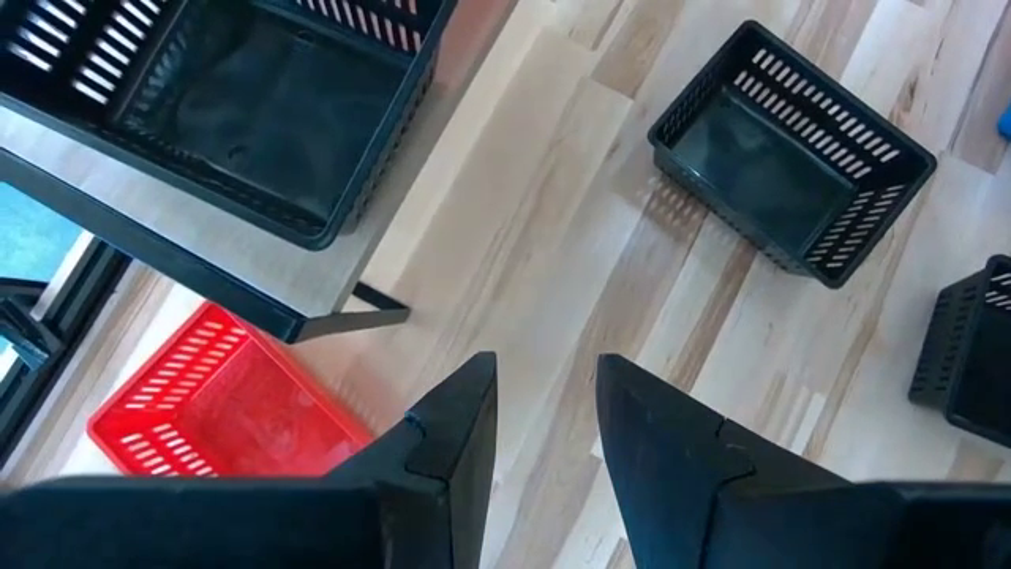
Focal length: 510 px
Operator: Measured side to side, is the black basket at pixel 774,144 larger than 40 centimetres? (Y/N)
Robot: N
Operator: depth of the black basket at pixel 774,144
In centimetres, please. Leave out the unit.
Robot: 38.5
